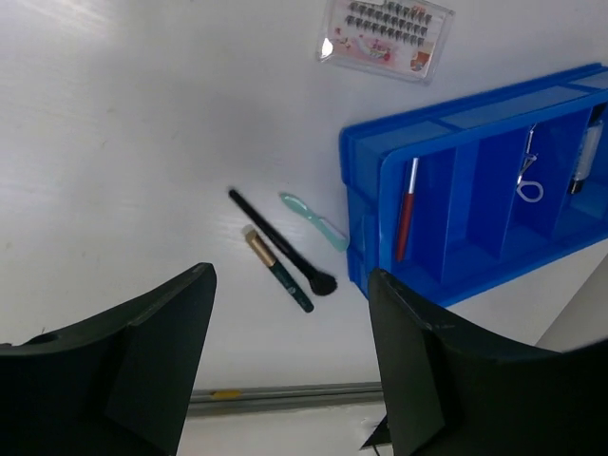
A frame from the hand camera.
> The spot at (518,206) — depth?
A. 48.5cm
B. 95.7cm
A. 48.5cm
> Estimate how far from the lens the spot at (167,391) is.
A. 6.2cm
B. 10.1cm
B. 10.1cm
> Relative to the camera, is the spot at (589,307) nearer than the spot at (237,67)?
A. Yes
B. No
B. No
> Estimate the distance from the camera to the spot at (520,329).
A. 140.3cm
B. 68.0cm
B. 68.0cm
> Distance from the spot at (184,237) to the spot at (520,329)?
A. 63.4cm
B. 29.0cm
A. 63.4cm
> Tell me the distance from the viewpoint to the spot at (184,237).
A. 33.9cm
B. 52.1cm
A. 33.9cm
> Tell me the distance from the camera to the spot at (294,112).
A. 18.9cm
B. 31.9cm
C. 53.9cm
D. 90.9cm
B. 31.9cm
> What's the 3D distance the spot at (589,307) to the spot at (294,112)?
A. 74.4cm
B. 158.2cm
A. 74.4cm
